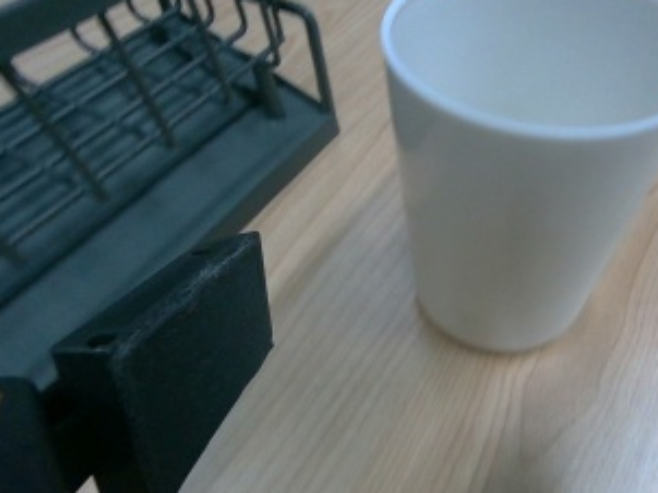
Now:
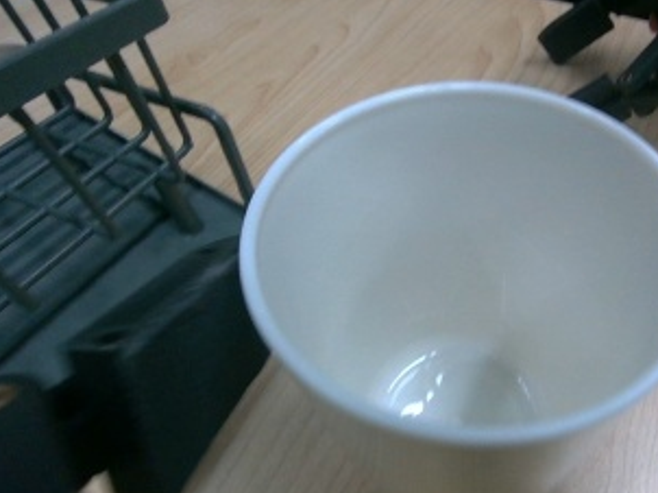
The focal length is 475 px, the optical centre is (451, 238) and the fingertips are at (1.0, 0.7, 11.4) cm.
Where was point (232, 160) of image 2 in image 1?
[316, 58]
